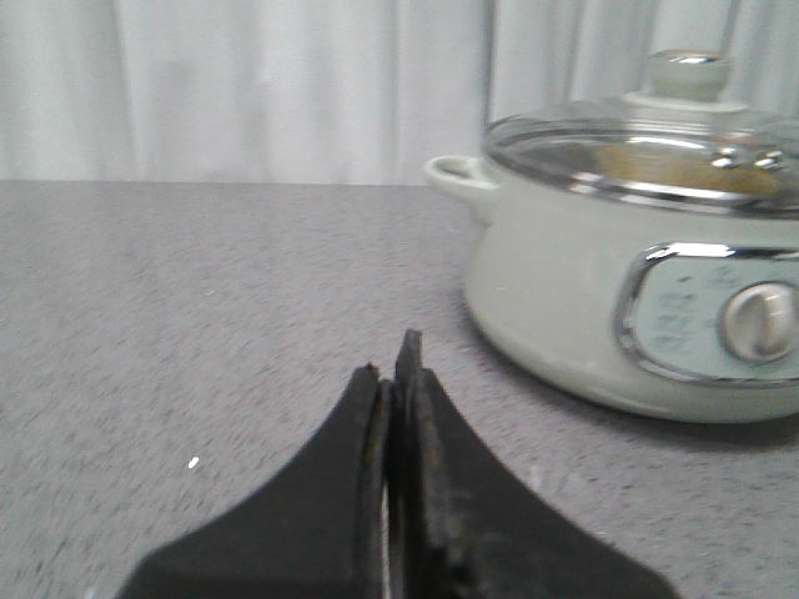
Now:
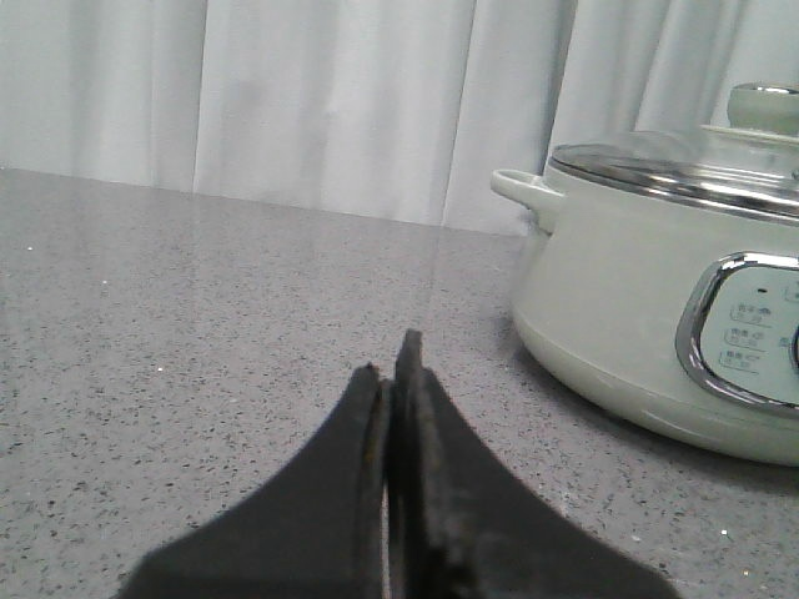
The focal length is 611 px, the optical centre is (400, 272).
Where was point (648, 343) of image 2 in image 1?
[588, 330]
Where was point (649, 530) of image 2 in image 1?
[600, 509]
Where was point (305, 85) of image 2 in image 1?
[235, 56]
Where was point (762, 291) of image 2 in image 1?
[684, 280]
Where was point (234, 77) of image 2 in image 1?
[159, 58]
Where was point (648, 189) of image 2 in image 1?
[575, 185]
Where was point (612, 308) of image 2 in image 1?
[553, 299]
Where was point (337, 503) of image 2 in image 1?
on the gripper
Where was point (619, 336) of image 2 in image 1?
[562, 324]
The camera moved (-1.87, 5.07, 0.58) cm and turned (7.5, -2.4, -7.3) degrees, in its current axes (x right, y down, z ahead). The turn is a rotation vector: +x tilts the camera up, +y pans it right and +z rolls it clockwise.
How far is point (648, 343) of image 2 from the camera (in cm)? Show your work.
Match in image 1: (588, 330)
Lens distortion: small
With the camera's turn undone = (588, 330) rotated by (-7.5, 2.4, 7.3) degrees = (607, 440)
Shift in y = 440 - 343 = 97 px
Pixels from centre = 440 - 272 = 168 px
Depth = (focal length * move down - pixels from centre * move ahead) / shift = (611 * 5.07 - 168 * 0.58) / 97 = (3097.77 - 97.44) / 97 = 3000.33 / 97 = 30.9 cm
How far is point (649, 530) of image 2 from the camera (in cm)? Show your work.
Match in image 1: (600, 509)
Lens distortion: small
With the camera's turn undone = (600, 509) rotated by (-7.5, 2.4, 7.3) degrees = (603, 639)
Shift in y = 639 - 530 = 109 px
Pixels from centre = 639 - 272 = 367 px
Depth = (focal length * move down - pixels from centre * move ahead) / shift = (611 * 5.07 - 367 * 0.58) / 109 = (3097.77 - 212.86) / 109 = 2884.91 / 109 = 26.5 cm
